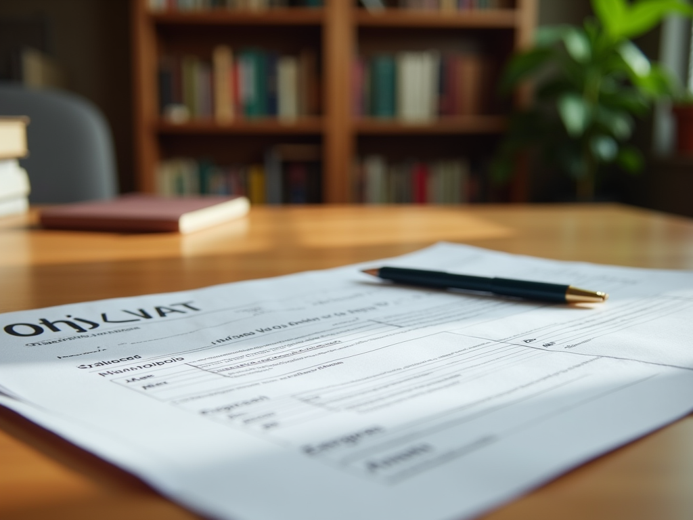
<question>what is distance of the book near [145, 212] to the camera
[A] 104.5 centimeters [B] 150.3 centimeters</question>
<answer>A</answer>
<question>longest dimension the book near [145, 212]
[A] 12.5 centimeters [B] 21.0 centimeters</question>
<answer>B</answer>
